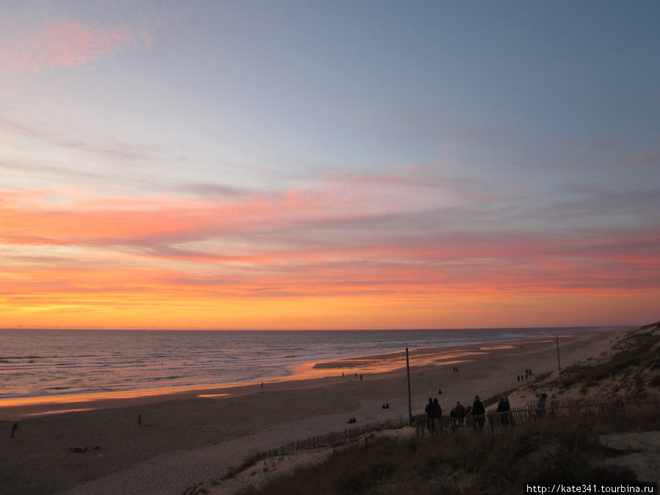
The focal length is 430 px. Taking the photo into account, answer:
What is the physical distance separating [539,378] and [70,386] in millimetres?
46317

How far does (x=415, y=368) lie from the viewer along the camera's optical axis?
58.5m

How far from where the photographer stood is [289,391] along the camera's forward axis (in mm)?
40344

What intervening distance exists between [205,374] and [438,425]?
49.5 m

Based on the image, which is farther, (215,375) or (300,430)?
(215,375)

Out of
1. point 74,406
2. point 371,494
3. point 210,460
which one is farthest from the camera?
point 74,406

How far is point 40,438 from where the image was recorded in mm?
23797

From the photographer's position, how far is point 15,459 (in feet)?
66.0

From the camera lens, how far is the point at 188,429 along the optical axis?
26109 millimetres

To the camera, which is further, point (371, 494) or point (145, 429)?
point (145, 429)

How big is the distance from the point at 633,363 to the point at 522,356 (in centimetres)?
5170

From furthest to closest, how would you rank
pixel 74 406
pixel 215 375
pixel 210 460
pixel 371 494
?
pixel 215 375
pixel 74 406
pixel 210 460
pixel 371 494

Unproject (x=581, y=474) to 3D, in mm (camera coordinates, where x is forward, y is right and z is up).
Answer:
(7836, 4598, -4136)

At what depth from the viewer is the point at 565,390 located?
2214 cm

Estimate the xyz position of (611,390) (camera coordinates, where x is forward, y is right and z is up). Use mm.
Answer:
(19562, 12849, -6516)

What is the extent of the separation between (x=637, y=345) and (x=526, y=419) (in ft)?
102

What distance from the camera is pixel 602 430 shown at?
10273 millimetres

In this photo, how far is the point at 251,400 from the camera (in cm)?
3519

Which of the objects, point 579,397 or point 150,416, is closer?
point 579,397

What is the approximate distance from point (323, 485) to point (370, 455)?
206 centimetres

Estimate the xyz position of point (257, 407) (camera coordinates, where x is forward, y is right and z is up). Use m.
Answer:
(32.50, -5.52, -12.10)

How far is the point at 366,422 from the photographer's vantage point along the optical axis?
26.0m

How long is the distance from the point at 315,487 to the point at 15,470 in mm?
15890
